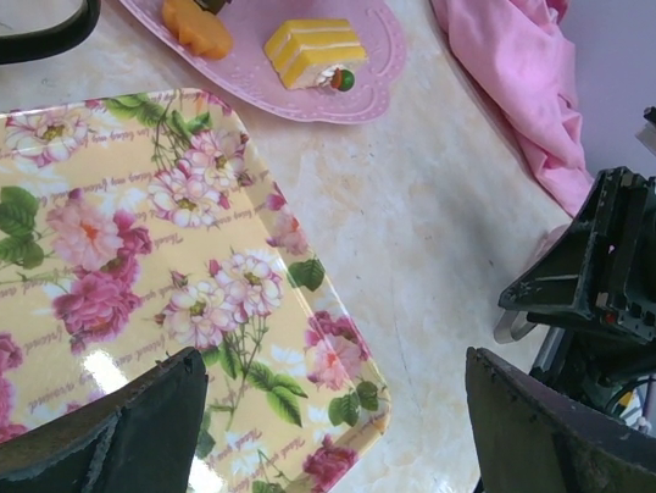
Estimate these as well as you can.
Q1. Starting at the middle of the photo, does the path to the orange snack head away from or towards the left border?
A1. towards

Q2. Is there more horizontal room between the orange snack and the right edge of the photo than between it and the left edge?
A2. yes

